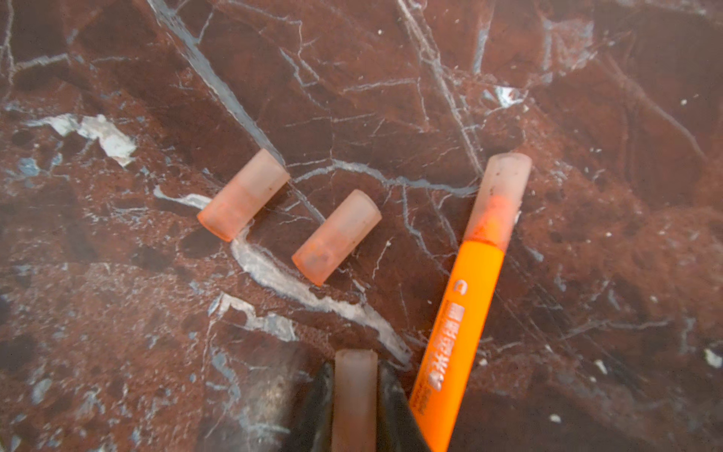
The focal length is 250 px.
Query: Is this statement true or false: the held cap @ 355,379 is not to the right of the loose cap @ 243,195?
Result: false
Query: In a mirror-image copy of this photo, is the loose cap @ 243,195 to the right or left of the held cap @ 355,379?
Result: right
